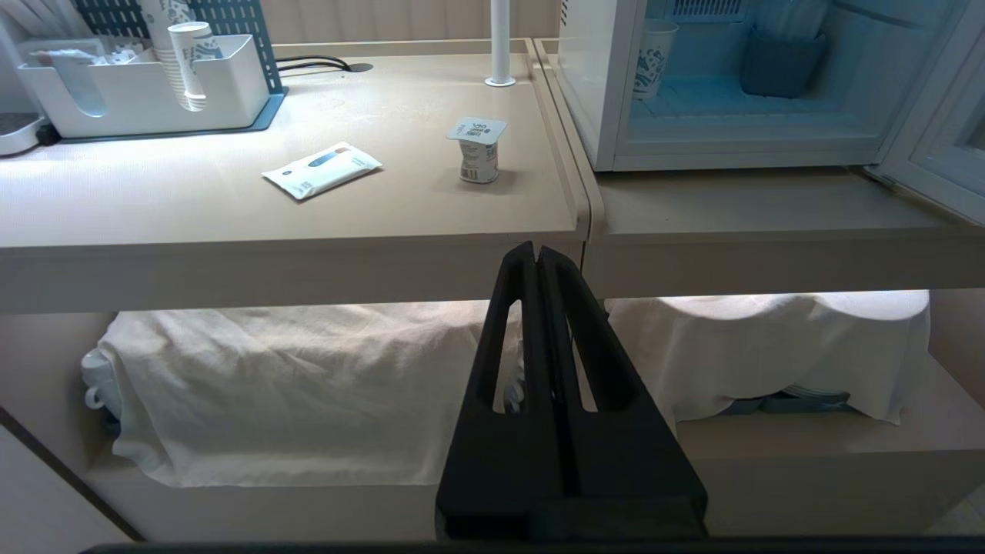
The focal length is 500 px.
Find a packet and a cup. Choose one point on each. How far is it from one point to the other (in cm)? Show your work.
Packet: pixel (319, 171), depth: about 64.1 cm
Cup: pixel (658, 28), depth: about 64.8 cm
Difference in the image plane: about 47.6 cm
Depth difference = 64.8 - 64.1 = 0.7 cm
Distance = sqrt(difference in the image plane^2 + depth difference^2) = sqrt(47.6^2 + 0.7^2) = 47.6 cm
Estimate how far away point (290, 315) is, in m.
0.875
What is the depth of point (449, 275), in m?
0.577
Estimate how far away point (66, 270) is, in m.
0.553
